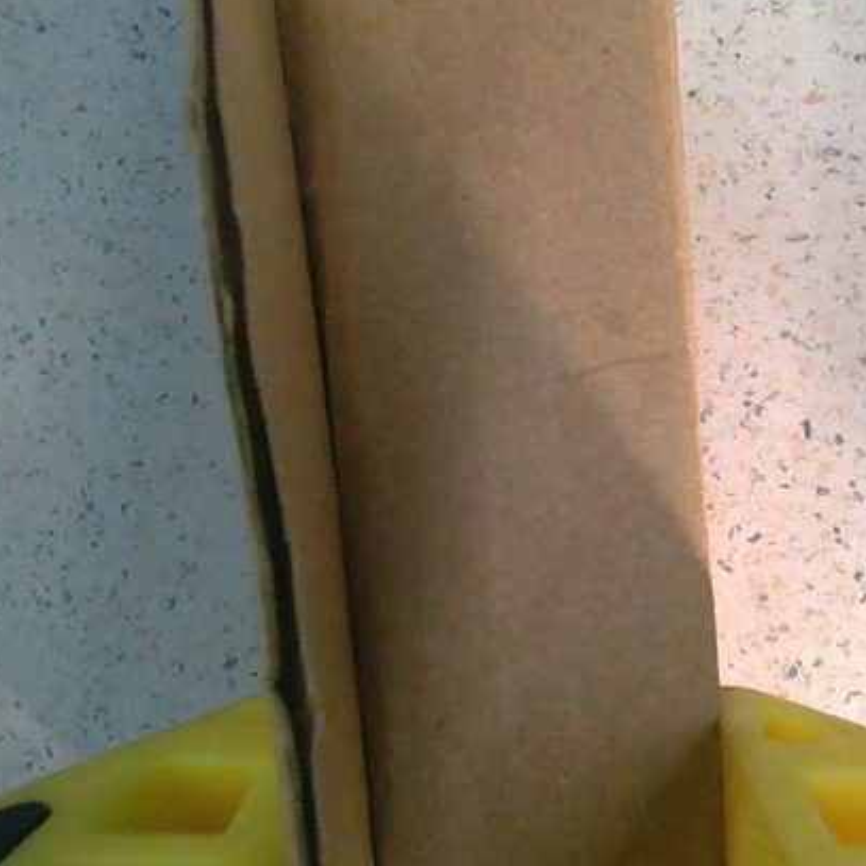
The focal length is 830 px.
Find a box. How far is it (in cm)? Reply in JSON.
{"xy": [488, 405], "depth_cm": 7.4}
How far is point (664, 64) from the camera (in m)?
0.076
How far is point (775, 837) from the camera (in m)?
0.063
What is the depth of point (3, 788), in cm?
25.8
